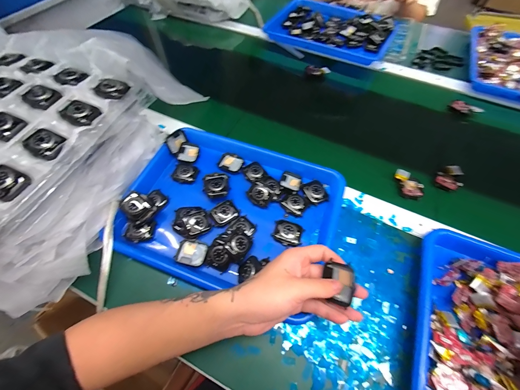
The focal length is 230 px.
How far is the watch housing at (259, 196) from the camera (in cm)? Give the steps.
Edges: (249, 188), (269, 202)
Actual size ≈ 4.1 cm
Size in pixels = √((269 - 249)² + (202 - 188)²) = 24 px
Distance from the camera = focal length × actual size / size in pixels = 230 × 4.1 / 24 = 39.3 cm
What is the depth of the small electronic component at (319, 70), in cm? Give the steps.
Edges: (305, 69), (330, 72)
Actual size ≈ 6.6 cm
Size in pixels = √((330 - 305)² + (72 - 69)²) = 25 px
Distance from the camera = focal length × actual size / size in pixels = 230 × 6.6 / 25 = 60.7 cm
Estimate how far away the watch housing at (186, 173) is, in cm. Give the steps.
Edges: (171, 174), (198, 174)
Actual size ≈ 4.8 cm
Size in pixels = 198 - 171 = 27 px
Distance from the camera = focal length × actual size / size in pixels = 230 × 4.8 / 27 = 40.9 cm
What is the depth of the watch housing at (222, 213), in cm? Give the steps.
Edges: (212, 220), (234, 205)
Actual size ≈ 4.4 cm
Size in pixels = √((234 - 212)² + (220 - 205)²) = 27 px
Distance from the camera = focal length × actual size / size in pixels = 230 × 4.4 / 27 = 37.5 cm
